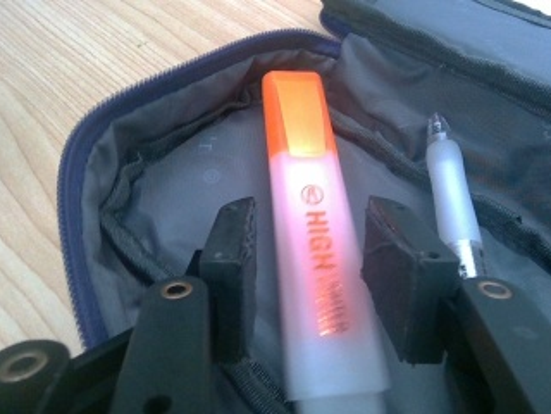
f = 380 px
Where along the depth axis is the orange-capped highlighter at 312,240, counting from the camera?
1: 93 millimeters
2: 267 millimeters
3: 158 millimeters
1
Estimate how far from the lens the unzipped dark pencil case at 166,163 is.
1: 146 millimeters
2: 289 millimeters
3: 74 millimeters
1
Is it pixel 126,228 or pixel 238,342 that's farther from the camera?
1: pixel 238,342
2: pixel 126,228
2
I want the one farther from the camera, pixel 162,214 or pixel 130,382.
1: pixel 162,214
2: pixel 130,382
1
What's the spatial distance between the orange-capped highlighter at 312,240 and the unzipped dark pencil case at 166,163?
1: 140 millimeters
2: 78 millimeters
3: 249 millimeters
2
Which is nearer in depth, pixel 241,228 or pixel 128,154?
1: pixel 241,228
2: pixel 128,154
1
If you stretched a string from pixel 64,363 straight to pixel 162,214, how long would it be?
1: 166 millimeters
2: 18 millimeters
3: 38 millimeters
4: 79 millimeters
4
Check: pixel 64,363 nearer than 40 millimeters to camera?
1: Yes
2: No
2
